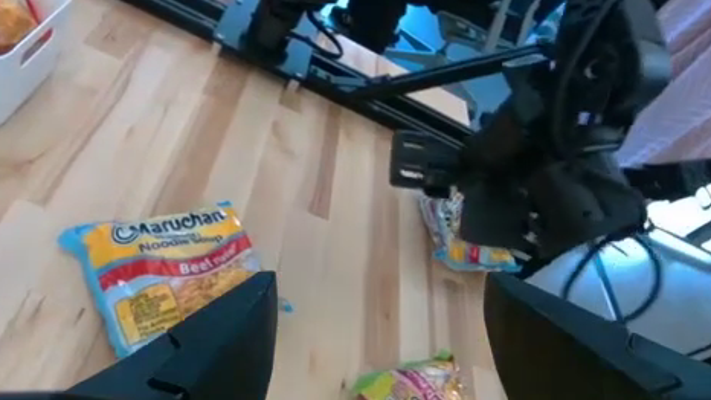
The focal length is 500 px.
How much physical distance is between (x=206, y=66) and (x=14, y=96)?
23.5cm

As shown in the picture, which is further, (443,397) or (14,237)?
(443,397)

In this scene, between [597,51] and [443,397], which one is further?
[443,397]

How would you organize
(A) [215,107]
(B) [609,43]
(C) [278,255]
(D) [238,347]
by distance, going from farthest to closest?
(A) [215,107] > (C) [278,255] > (B) [609,43] > (D) [238,347]

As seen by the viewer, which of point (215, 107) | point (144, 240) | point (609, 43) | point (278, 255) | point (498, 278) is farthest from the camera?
point (215, 107)

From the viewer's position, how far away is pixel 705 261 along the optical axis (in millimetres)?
3295

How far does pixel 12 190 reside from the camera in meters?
0.38

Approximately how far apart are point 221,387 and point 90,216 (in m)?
0.39

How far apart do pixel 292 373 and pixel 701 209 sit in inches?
160.40

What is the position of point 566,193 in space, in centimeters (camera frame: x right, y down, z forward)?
(15.1, -0.5, 35.9)

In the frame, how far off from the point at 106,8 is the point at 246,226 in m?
0.33

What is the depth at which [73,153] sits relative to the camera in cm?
43.0

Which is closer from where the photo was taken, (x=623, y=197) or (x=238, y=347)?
(x=238, y=347)

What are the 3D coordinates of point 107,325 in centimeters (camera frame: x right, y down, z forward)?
(-17.6, 9.0, 34.0)

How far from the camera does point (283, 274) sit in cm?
46.3

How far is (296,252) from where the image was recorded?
0.49 meters

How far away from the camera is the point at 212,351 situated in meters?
0.07

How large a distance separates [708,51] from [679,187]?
2.36 meters

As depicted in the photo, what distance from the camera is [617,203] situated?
1.156 feet

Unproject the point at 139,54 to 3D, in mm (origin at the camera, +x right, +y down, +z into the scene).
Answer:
(-247, -166, 556)

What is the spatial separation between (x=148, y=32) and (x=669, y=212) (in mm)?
3745

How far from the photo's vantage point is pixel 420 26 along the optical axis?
280.1 cm

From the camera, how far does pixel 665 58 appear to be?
345mm
